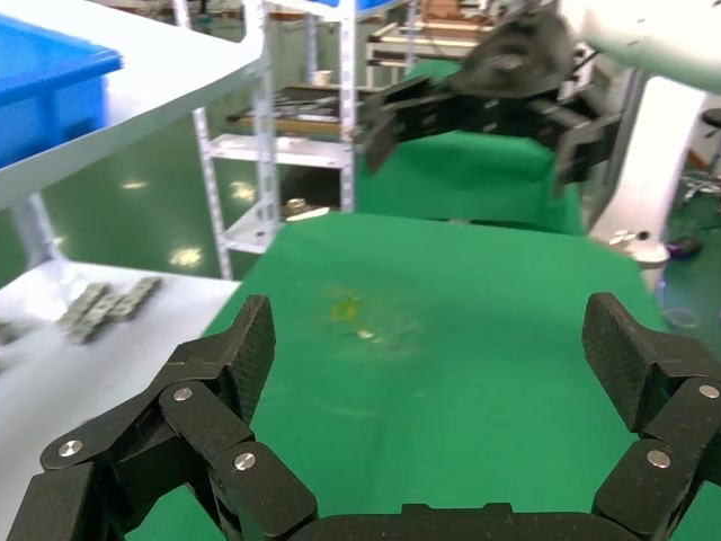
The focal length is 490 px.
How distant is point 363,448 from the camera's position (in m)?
0.470

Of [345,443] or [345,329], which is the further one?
[345,329]

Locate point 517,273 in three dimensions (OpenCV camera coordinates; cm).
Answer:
(23.8, 0.4, 72.6)

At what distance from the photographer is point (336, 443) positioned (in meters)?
0.474

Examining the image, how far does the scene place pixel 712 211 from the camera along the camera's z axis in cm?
303.5

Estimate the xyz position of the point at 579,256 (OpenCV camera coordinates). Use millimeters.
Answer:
(356, -23, 770)

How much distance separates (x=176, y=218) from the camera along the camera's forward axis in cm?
260.6

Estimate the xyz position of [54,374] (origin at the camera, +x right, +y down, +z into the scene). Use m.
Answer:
(-0.418, 0.144, 0.698)

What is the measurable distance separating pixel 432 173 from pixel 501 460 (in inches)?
52.08

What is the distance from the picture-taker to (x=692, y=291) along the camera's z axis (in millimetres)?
2296

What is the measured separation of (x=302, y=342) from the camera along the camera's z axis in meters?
0.594

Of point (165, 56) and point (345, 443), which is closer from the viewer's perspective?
point (345, 443)

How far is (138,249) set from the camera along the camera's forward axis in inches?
92.29

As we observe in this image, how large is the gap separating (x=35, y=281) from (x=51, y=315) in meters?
0.118

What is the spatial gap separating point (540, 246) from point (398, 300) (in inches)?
11.40

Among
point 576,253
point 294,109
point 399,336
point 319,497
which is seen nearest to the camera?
point 319,497

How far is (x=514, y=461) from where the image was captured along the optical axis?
457 mm

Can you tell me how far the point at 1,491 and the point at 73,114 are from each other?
1.372 ft

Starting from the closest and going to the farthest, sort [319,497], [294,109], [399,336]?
[319,497] < [399,336] < [294,109]

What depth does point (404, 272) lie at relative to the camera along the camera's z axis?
72.5cm

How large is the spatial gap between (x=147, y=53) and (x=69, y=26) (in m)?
0.107

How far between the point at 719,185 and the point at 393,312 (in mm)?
3406

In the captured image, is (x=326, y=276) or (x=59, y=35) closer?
(x=59, y=35)
